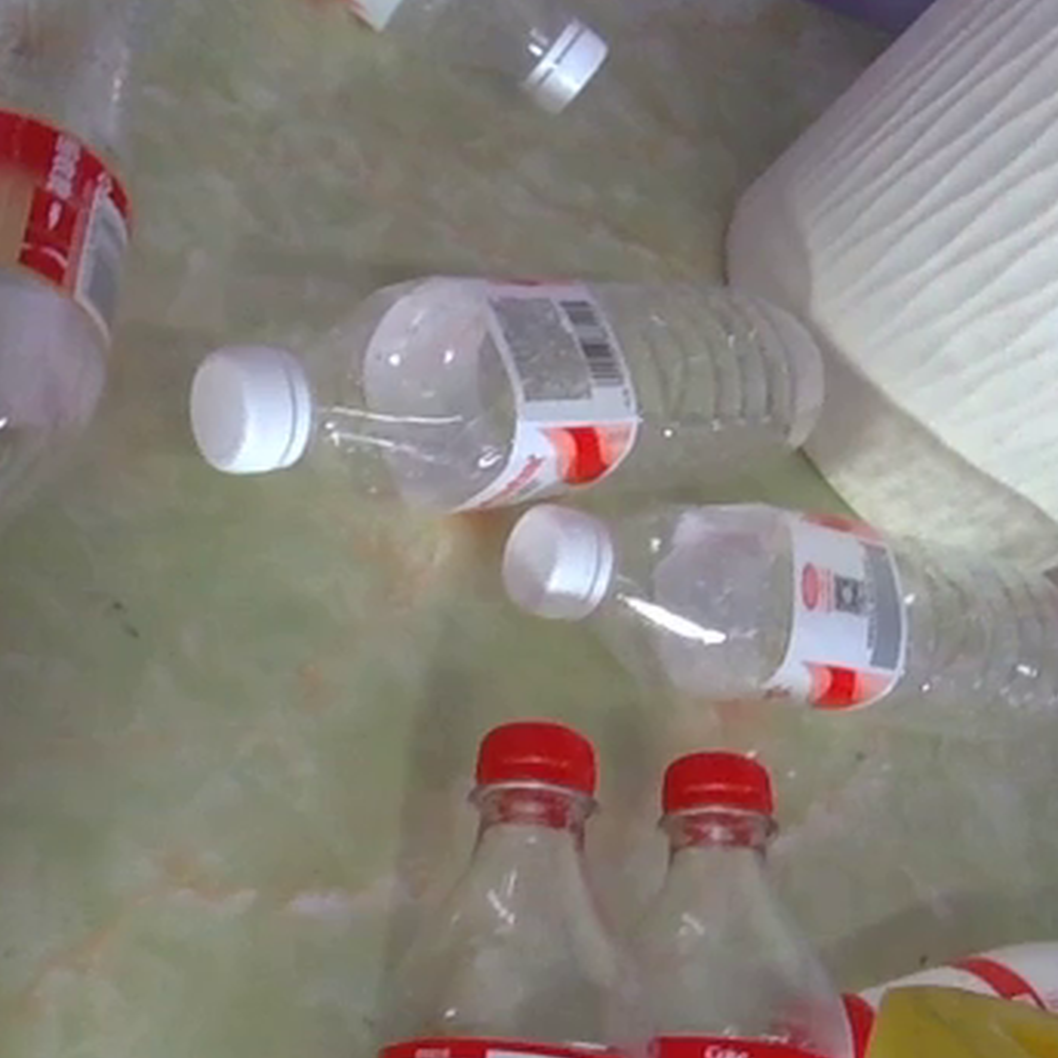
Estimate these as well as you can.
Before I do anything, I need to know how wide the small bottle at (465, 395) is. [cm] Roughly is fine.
6 cm.
